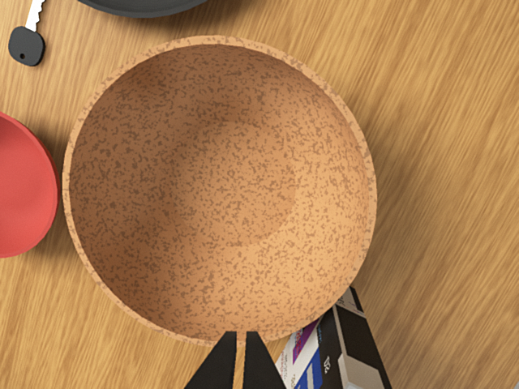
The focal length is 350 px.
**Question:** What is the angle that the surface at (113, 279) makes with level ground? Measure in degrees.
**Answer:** 87

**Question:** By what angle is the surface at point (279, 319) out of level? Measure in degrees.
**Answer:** 83

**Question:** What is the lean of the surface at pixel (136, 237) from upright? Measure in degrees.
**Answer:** 39

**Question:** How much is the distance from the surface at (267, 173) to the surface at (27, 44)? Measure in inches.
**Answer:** 7.6

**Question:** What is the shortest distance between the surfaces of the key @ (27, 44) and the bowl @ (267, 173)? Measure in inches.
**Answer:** 3.4

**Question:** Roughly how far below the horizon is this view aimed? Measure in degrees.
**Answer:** 77

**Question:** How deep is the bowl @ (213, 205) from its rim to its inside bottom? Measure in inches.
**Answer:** 2.4

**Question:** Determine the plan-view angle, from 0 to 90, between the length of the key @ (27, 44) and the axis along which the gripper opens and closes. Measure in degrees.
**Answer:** 65

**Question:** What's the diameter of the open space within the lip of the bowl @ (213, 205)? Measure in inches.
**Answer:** 6.7

